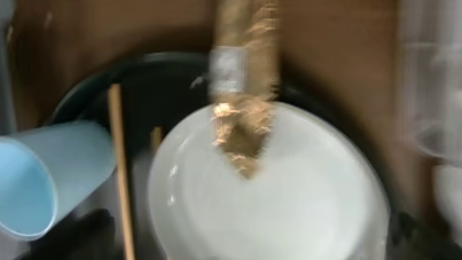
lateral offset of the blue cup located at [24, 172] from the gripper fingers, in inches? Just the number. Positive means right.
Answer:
-7.1
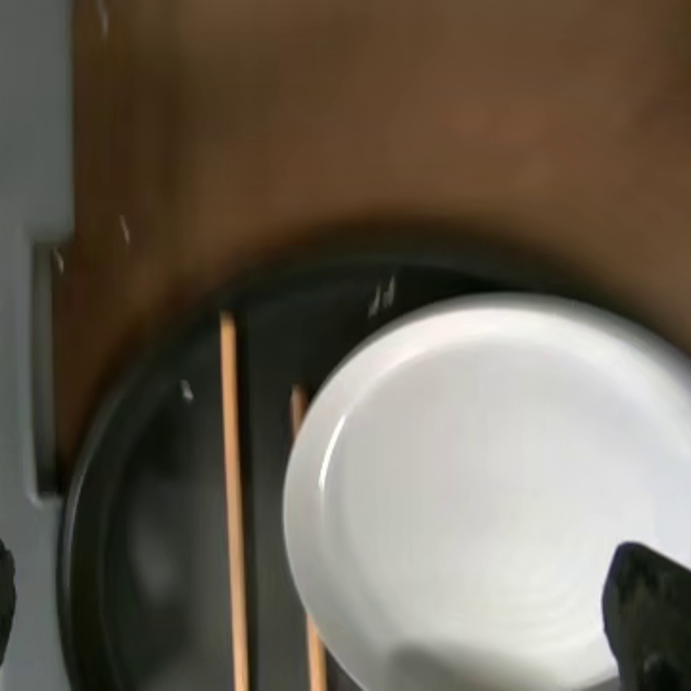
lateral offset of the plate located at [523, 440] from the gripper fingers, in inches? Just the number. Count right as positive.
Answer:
3.6
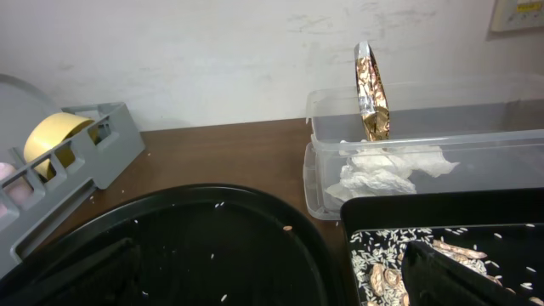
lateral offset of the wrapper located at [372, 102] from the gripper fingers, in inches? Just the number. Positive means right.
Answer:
5.9
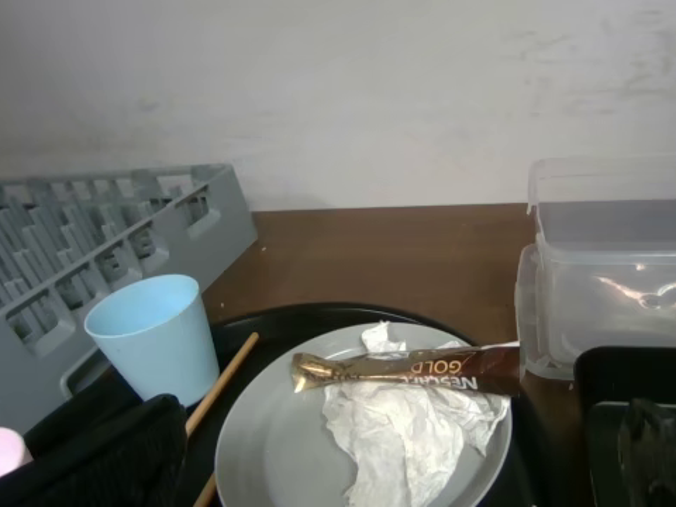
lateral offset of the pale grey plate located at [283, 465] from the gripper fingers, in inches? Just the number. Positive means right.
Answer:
-3.0
